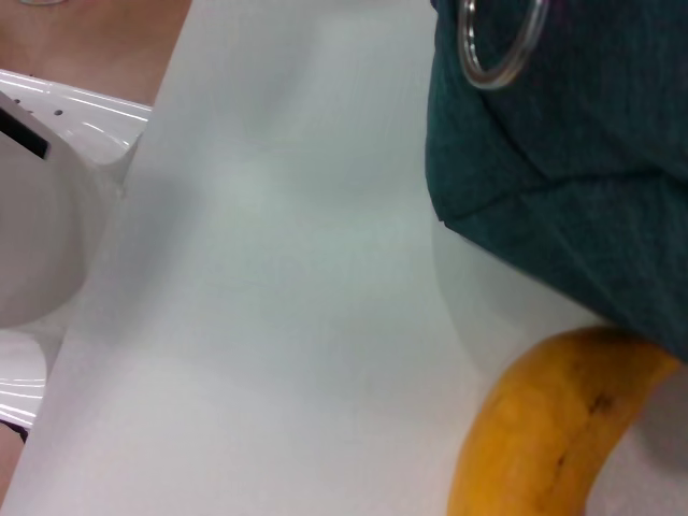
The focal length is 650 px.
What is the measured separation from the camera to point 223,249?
8.37 inches

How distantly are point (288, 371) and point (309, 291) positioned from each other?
0.026 meters

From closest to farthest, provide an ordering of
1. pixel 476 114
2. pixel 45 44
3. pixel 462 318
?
pixel 476 114, pixel 462 318, pixel 45 44

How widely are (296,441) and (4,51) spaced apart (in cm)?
104.7

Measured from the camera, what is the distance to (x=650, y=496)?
0.193m

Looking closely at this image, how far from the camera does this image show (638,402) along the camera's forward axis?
0.603ft

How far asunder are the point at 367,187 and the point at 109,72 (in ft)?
3.032

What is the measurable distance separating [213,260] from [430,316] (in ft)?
0.238

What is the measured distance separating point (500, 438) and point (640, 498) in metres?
0.050

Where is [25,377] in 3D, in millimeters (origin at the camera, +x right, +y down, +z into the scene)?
(-347, 125, 700)

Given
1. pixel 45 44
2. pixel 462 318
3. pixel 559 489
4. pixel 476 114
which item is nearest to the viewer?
pixel 476 114

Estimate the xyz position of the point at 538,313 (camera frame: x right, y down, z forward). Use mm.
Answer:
(58, 17, 204)

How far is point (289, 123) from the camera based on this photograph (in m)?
0.218

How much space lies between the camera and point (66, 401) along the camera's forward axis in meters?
0.208

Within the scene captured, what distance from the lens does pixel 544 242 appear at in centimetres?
16.1

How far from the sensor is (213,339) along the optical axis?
0.208 m

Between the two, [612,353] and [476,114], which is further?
[612,353]

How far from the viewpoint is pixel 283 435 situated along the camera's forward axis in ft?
0.662

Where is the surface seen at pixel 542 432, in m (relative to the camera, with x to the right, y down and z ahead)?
(0.052, 0.047, 0.177)

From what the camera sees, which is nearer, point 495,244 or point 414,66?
point 495,244

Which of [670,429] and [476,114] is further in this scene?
[670,429]

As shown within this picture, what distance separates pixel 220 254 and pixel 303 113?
5.5cm

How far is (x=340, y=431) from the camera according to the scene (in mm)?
201
